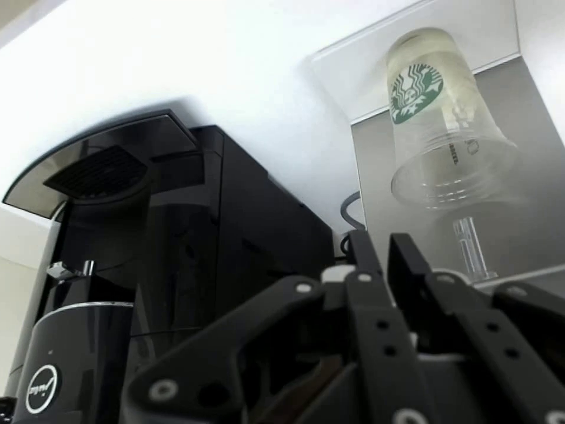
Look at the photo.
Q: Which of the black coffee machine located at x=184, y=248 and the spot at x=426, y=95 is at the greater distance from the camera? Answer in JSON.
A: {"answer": "black coffee machine located at x=184, y=248"}
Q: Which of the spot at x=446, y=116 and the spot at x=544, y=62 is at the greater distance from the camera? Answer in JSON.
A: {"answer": "spot at x=544, y=62"}
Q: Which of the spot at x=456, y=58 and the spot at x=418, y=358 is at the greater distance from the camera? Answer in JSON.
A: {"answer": "spot at x=456, y=58"}
